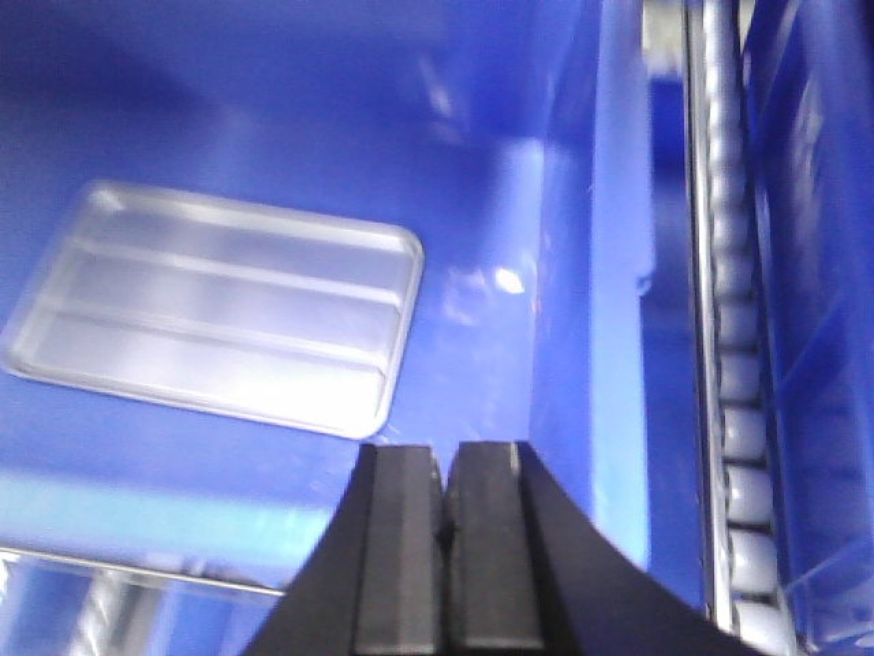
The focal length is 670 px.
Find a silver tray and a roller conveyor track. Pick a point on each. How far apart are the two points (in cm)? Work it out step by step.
Silver tray: at (220, 321), depth ≈ 45.0 cm
Roller conveyor track: at (731, 410), depth ≈ 42.2 cm
Offset in the image plane ≈ 33.1 cm
Depth offset = 45.0 − 42.2 = 2.8 cm
Straight-line distance = √(offset in the image plane² + depth offset²) = √(33.1² + 2.8²) = 33.2 cm
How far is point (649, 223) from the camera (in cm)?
26.6
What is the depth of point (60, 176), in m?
0.52
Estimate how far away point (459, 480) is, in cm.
10.1
